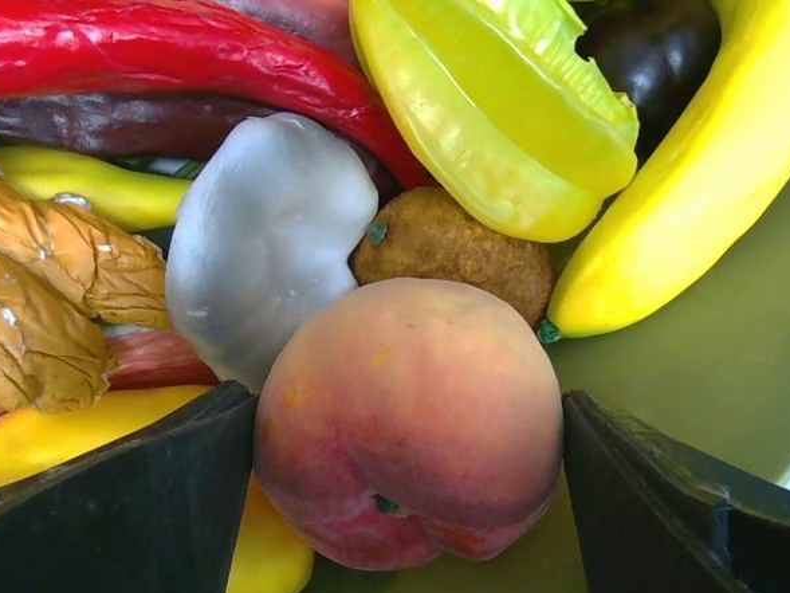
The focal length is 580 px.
The span of the food near <408, 448> from edge to edge is 6.6cm.
